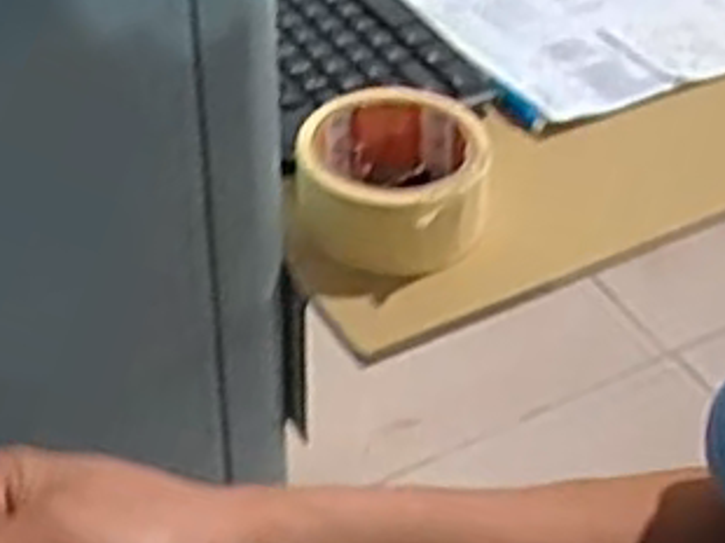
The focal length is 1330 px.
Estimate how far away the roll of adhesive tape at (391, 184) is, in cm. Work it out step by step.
Opposite edges: (291, 182), (489, 182)
True span ~ 10.2 cm
Span in the image = 489 - 291 = 198 px
Distance from the camera = focal length * true span / span in the image = 1330 * 10.2 / 198 = 68.5 cm
